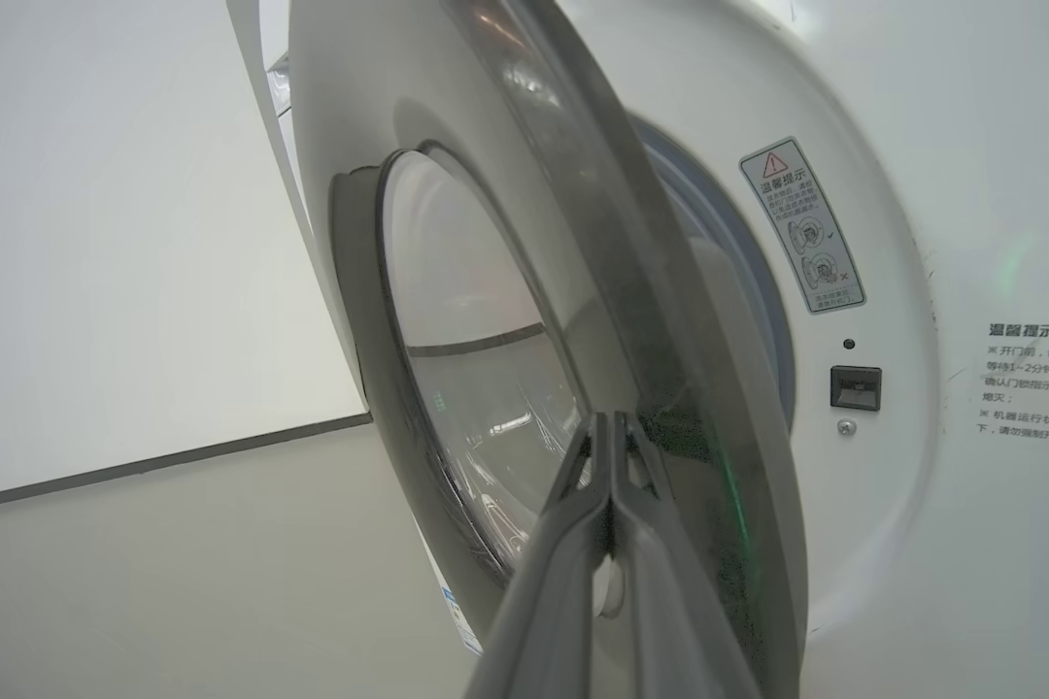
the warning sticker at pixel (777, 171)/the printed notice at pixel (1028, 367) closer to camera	The printed notice.
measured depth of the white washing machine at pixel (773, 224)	26 cm.
